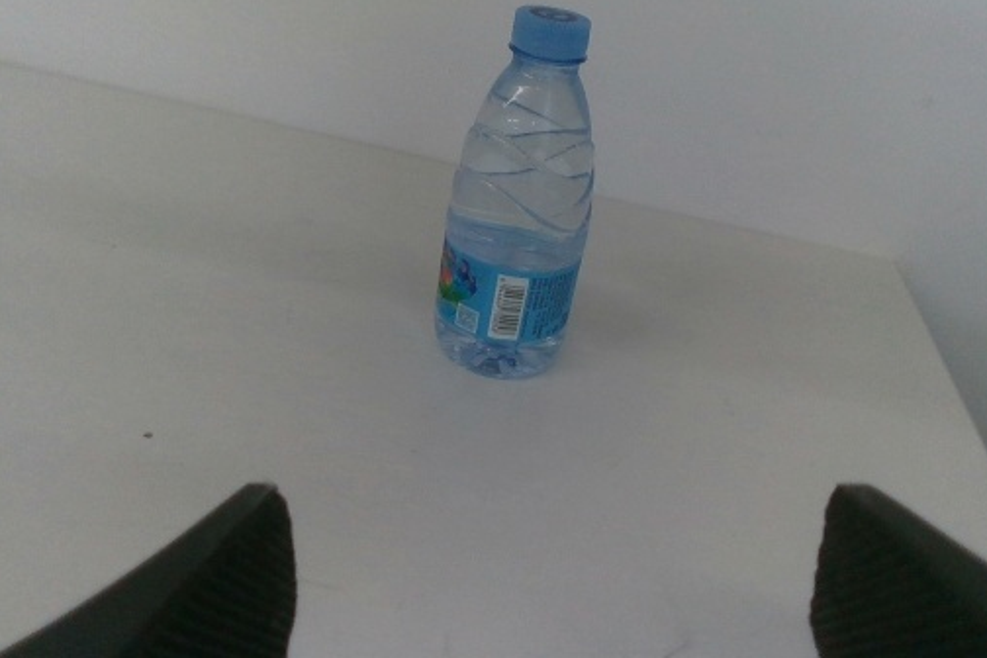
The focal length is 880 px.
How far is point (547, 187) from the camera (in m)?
0.376
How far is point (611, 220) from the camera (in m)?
0.613
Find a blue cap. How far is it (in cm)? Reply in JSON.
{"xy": [551, 30], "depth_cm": 35.0}
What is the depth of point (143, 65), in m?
0.640
